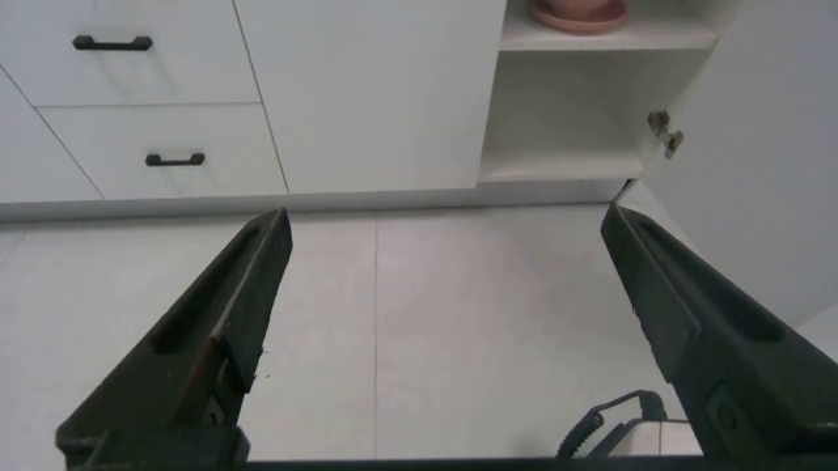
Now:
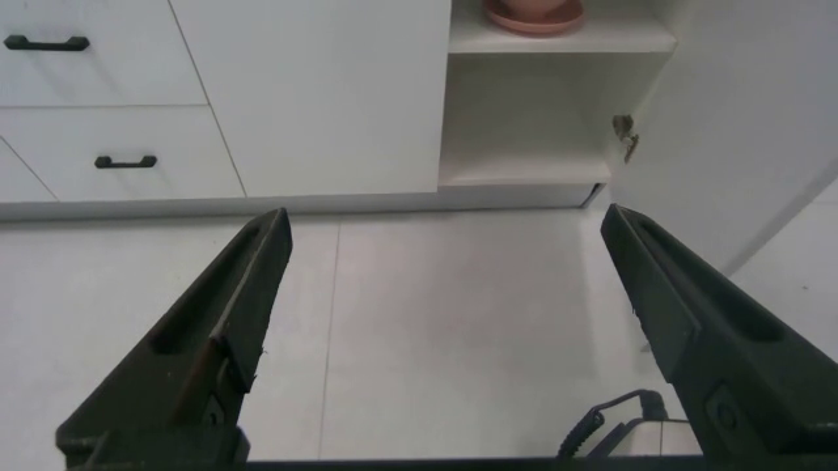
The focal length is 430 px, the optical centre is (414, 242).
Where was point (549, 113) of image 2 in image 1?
[579, 111]
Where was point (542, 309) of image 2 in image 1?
[581, 302]
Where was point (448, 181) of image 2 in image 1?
[486, 177]
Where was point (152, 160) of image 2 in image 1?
[201, 157]
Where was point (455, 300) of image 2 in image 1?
[495, 294]
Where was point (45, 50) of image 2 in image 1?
[109, 50]
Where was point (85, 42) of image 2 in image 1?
[149, 42]
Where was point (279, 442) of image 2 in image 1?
[334, 434]
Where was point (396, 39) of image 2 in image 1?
[448, 38]
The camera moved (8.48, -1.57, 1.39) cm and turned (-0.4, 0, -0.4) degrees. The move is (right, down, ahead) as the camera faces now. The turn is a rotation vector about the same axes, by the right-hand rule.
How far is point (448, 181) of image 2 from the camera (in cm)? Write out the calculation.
Same point in image 1: (486, 177)
Lens distortion: small
Corrected for the turn = (486, 177) rotated by (0.4, 0, 0.4) degrees = (487, 174)
Disparity in x = 487 - 448 = 39 px
Pixels from centre = 487 - 414 = 73 px
Depth = (focal length * move right - pixels from centre * move ahead) / disparity = (430 * 8.48 - 73 * 1.39) / 39 = (3646.4 - 101.47) / 39 = 3544.93 / 39 = 90.9 cm
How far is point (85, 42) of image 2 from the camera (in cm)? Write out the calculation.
Same point in image 1: (149, 42)
Lens distortion: small
Corrected for the turn = (149, 42) rotated by (0.4, 0, 0.4) degrees = (150, 36)
Disparity in x = 150 - 85 = 65 px
Pixels from centre = 150 - 414 = -264 px
Depth = (focal length * move right - pixels from centre * move ahead) / disparity = (430 * 8.48 - (-264) * 1.39) / 65 = (3646.4 - (-366.96)) / 65 = 4013.36 / 65 = 61.7 cm
